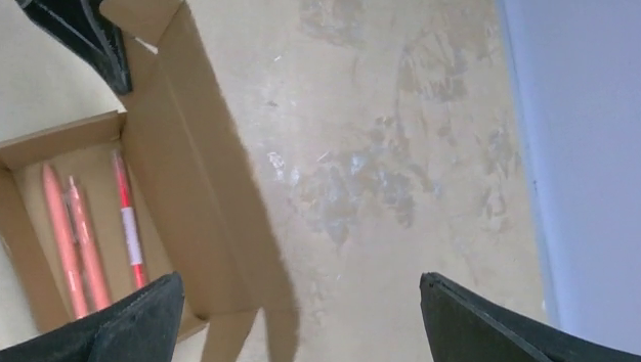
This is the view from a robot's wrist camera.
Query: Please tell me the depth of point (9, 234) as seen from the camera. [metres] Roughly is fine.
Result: 0.32 m
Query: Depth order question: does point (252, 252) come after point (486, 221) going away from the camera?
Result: no
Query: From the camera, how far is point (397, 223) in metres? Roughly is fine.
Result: 0.48 m
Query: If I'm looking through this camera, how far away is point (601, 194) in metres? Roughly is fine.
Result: 0.52 m
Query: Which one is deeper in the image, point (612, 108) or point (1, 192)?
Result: point (612, 108)
